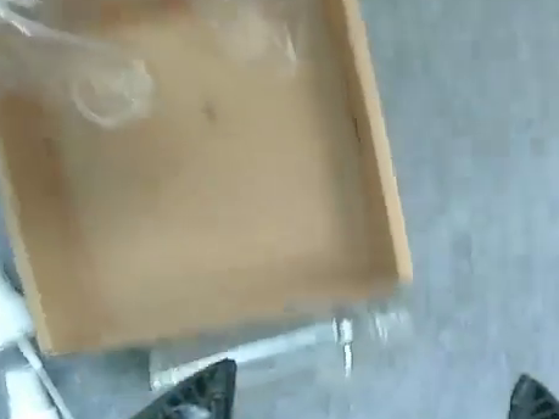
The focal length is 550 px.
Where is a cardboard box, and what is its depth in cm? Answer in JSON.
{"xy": [242, 206], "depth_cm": 25.5}
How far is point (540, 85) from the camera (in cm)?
23.6
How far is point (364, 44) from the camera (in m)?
0.20
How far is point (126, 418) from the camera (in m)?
0.27
